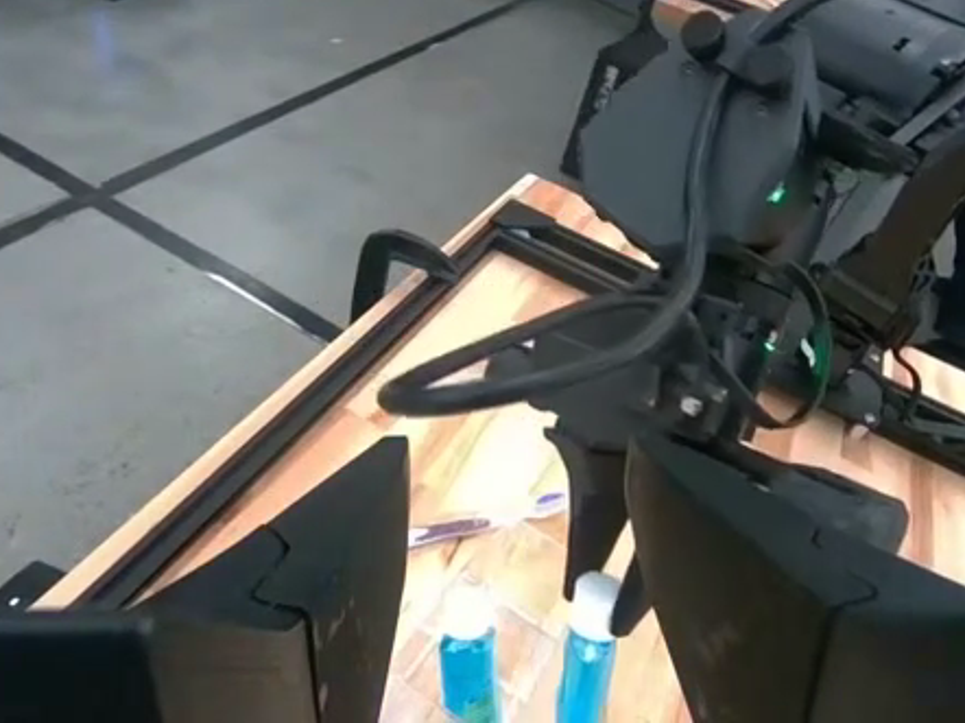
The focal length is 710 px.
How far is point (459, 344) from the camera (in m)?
0.67
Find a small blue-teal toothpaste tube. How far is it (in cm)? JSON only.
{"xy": [586, 676], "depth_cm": 31.2}
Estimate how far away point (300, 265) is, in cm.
203.8
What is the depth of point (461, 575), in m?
0.49
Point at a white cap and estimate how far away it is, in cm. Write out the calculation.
Position in the image: (597, 584)
Opposite edges: (589, 639), (598, 574)
Span in pixels = √((598 − 589)² + (639 − 574)²) = 66 px
Physical span ≈ 2.7 cm
Depth = focal length × physical span ÷ span in pixels = 710 × 2.7 ÷ 66 = 29.0 cm
